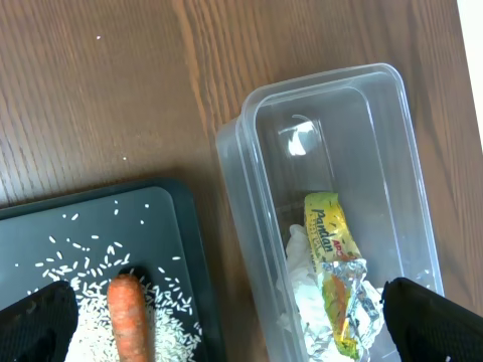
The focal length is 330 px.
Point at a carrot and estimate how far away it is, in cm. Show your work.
Position in the image: (126, 301)
Opposite edges: (112, 322), (145, 316)
Size in the image = √((145 - 112)² + (322 - 316)²) = 34 px
Real size ≈ 2.6 cm
Distance = focal length × real size / size in the image = 330 × 2.6 / 34 = 25.2 cm
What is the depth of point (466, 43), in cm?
40.4
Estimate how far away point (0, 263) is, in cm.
24.5
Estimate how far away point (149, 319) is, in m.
0.28
